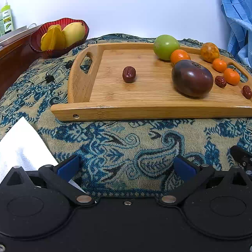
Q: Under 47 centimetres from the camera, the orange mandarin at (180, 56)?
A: Yes
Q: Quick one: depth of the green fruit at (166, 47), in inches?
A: The estimated depth of the green fruit at (166, 47) from the camera is 10.0 inches.
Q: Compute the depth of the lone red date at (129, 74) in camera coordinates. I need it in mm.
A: Relative to the camera, the lone red date at (129, 74) sits at a depth of 218 millimetres.
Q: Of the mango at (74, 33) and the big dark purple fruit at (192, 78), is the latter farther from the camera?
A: No
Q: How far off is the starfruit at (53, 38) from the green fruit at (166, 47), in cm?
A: The actual distance between the green fruit at (166, 47) and the starfruit at (53, 38) is close to 32.3 centimetres.
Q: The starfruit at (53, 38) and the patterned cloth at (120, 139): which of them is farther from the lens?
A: For the starfruit at (53, 38) versus the patterned cloth at (120, 139), the deeper object is the starfruit.
